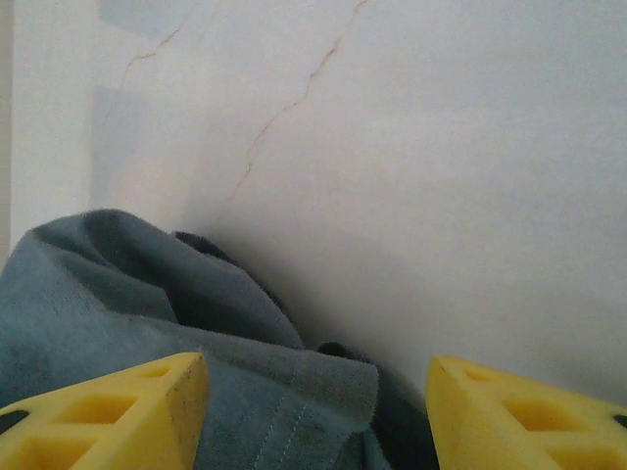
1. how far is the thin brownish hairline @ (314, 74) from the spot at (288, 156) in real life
0.033 meters
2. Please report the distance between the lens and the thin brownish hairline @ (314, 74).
0.149 meters
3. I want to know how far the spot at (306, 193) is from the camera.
0.153 meters
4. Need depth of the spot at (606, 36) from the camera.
0.088 meters
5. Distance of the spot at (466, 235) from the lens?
0.110 meters
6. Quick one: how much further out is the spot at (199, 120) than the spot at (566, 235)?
0.112 meters
